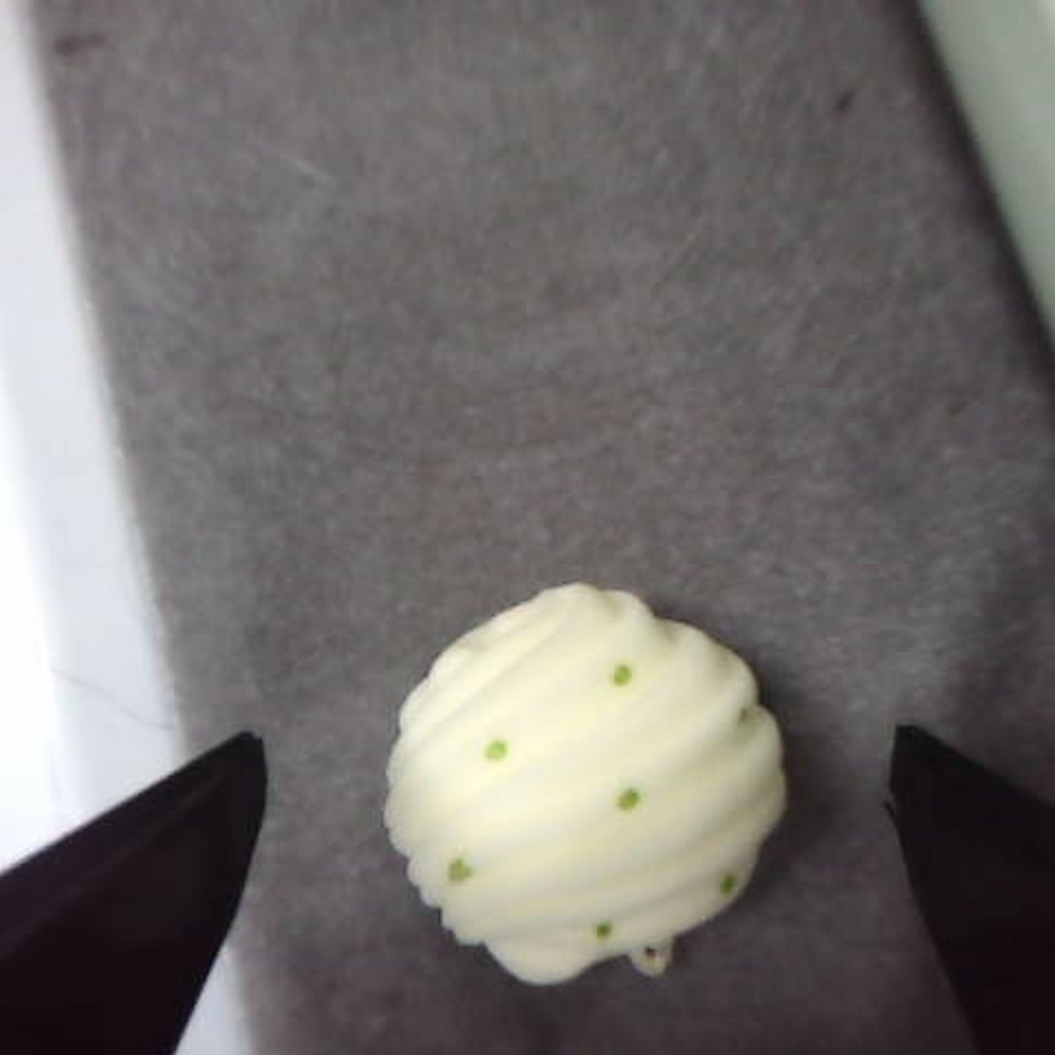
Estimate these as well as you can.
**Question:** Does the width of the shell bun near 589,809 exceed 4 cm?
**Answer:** Yes

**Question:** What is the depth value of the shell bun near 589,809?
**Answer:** ~130 mm

